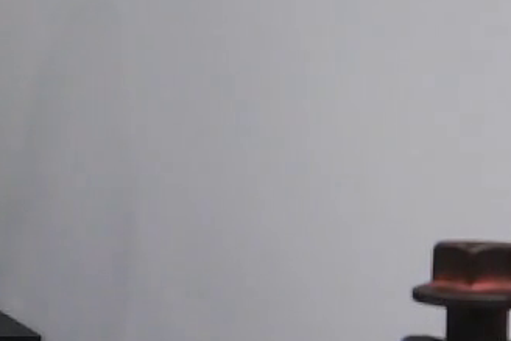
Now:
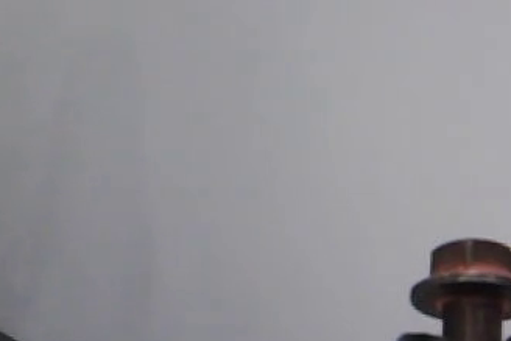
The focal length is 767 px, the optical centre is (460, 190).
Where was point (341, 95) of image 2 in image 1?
[335, 77]
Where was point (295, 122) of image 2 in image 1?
[286, 102]
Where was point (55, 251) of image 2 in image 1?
[36, 221]
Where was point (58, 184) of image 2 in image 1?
[41, 153]
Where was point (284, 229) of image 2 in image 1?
[272, 209]
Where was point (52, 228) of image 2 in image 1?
[34, 197]
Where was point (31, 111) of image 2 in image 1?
[16, 78]
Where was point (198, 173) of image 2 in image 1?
[186, 149]
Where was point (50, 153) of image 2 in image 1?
[34, 121]
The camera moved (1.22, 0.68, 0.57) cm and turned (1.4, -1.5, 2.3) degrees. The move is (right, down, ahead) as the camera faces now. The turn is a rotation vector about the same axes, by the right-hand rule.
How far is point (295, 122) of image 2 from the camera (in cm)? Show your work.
Same point in image 1: (286, 102)
Lens distortion: small
With the camera's turn undone = (286, 102) rotated by (-1.4, 1.5, -2.3) degrees = (304, 128)
Parallax in x = 304 - 295 = 9 px, too small to triangulate
Estimated depth ≈ 105.9 cm
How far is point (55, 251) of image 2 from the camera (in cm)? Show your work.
Same point in image 1: (36, 221)
Lens distortion: too large to triangulate
Estimated depth ≈ 137.7 cm
